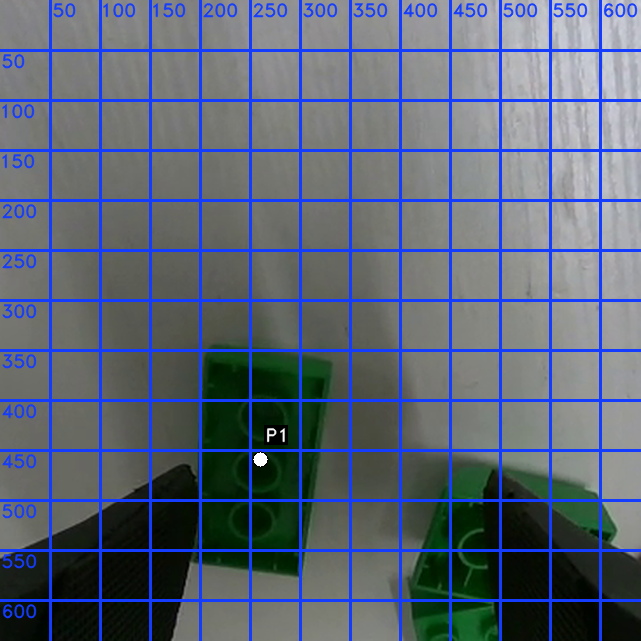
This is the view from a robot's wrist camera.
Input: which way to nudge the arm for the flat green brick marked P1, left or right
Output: left
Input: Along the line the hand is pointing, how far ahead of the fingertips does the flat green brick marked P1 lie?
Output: 2.5 cm
